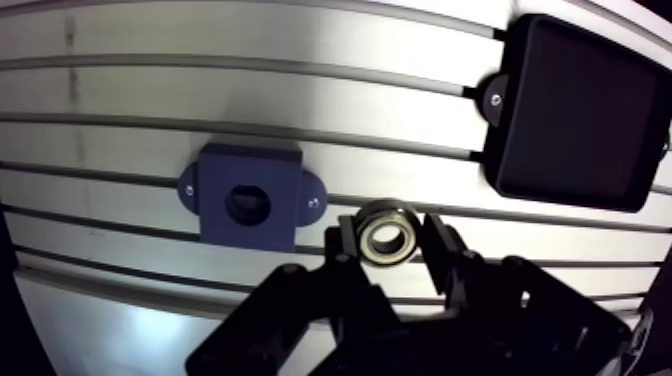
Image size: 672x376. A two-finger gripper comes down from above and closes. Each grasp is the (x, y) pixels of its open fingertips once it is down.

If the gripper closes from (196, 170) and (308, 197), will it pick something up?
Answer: Yes

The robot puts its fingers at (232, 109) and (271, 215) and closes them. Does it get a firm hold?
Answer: No

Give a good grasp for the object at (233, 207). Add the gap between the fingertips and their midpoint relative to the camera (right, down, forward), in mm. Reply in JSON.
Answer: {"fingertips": [[195, 188], [308, 200]], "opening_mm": 90, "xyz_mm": [-55, 2, 296]}

